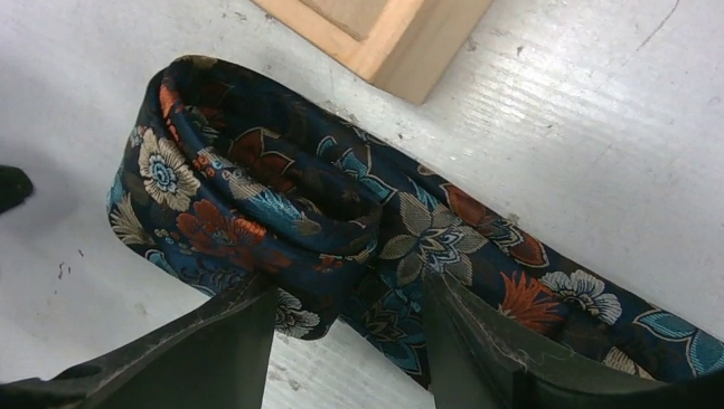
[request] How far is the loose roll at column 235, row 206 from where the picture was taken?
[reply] The loose roll at column 235, row 206 is at a depth of 126 millimeters.
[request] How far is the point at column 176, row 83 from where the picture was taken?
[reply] The point at column 176, row 83 is at a depth of 134 millimeters.
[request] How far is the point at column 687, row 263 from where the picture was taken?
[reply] The point at column 687, row 263 is at a depth of 139 millimeters.
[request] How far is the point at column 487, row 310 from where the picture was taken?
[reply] The point at column 487, row 310 is at a depth of 108 millimeters.
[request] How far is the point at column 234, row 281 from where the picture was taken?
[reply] The point at column 234, row 281 is at a depth of 141 millimeters.
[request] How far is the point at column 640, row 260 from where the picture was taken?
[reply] The point at column 640, row 260 is at a depth of 143 millimeters.
